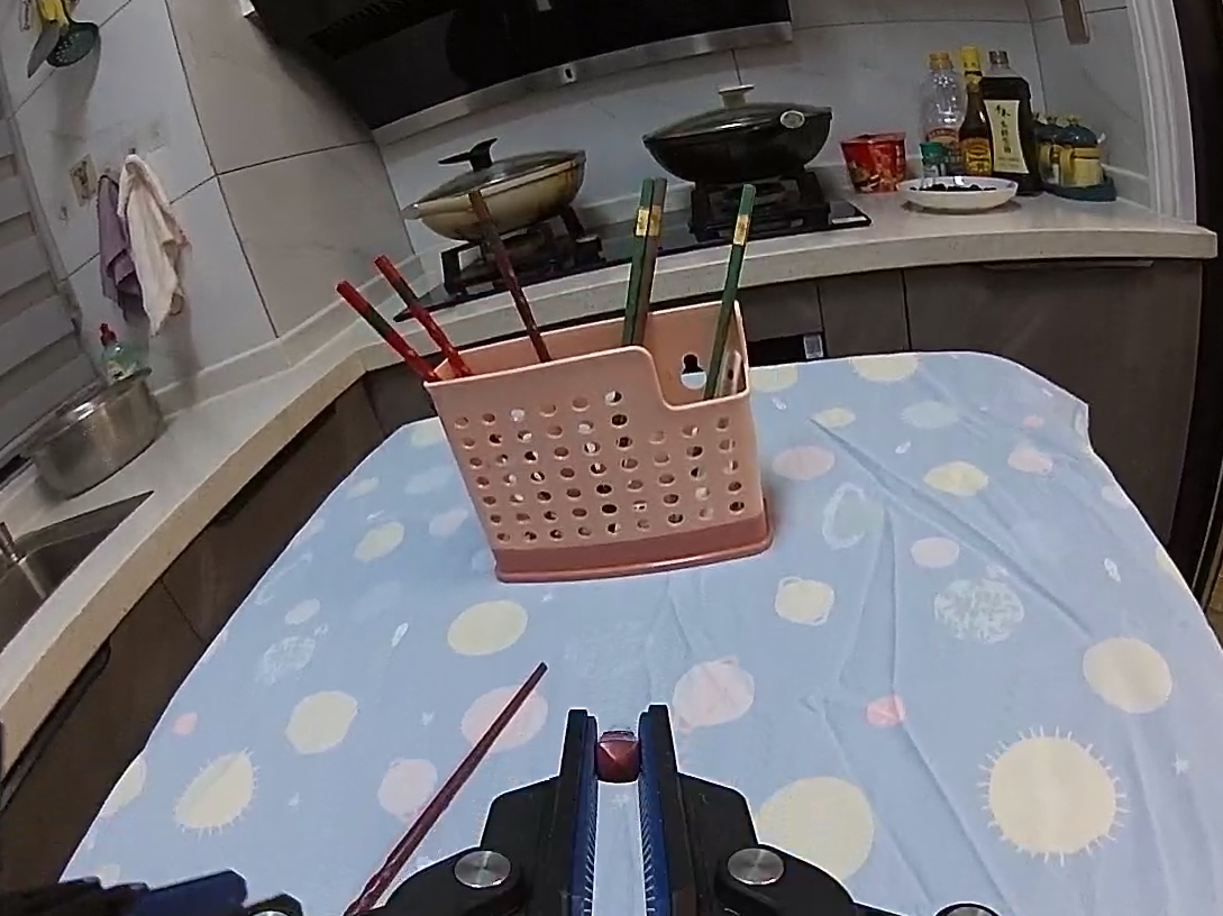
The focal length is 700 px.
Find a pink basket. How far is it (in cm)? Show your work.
Location: (594, 463)
Edges: (462, 475), (753, 424)
Size in the image = √((753 - 462)² + (475 - 424)²) = 295 px
Real size ≈ 17.8 cm
Distance = focal length · real size / size in the image = 700 · 17.8 / 295 = 42.2 cm
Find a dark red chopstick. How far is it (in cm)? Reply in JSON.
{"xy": [401, 853], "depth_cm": 30.0}
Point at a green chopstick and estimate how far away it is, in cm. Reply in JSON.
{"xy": [744, 214], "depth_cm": 36.9}
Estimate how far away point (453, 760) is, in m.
0.344
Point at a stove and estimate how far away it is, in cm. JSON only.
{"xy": [550, 249], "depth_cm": 112.3}
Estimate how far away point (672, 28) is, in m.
1.029
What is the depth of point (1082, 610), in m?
0.315
